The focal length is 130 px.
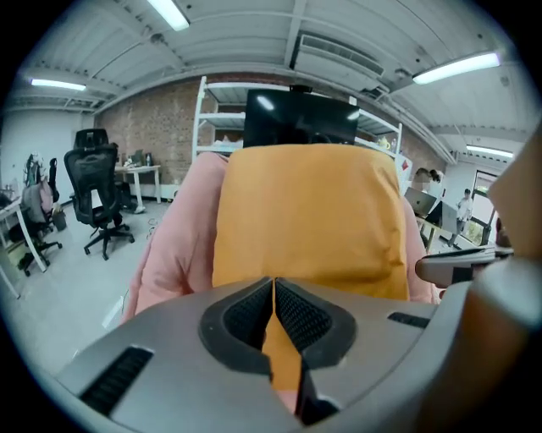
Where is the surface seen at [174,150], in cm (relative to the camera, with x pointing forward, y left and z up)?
(184.7, 180.4, 119.1)

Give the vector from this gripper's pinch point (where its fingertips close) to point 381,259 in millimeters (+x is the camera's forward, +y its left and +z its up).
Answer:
(30, -144, -9)

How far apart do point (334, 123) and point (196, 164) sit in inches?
56.84

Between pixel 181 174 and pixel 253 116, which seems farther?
pixel 181 174

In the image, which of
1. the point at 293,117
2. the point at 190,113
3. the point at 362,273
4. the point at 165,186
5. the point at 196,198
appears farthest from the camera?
the point at 165,186

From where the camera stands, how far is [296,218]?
183mm

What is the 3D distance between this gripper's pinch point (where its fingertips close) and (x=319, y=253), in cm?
7.6

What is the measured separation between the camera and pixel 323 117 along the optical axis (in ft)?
3.558

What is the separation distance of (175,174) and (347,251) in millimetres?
2808

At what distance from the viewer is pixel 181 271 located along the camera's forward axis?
0.621 feet

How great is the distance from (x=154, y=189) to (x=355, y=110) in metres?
3.492

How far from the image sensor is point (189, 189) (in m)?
0.236

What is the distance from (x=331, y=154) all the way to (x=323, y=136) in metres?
0.816

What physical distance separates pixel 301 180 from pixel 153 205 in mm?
2819

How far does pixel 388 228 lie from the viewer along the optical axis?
148 mm

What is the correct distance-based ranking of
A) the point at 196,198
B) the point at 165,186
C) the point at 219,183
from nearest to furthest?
the point at 196,198 < the point at 219,183 < the point at 165,186

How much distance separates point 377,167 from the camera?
0.552 ft

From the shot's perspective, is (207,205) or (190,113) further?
(190,113)

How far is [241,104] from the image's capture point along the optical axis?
1615 mm

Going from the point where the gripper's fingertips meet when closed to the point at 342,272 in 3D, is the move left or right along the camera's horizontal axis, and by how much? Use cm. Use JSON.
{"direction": "right", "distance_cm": 8.4}

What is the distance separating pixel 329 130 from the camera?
1133mm

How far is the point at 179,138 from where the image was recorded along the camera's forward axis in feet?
5.839

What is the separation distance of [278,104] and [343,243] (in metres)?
1.487

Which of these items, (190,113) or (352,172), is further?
(190,113)

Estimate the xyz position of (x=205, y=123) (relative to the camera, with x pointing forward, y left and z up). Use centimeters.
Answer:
(170.9, 111.4, 151.7)

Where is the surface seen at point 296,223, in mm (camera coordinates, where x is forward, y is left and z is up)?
(181, -35, -13)

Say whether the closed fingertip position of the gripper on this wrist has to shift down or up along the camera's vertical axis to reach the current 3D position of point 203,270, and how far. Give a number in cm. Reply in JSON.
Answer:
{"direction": "down", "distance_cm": 5.6}
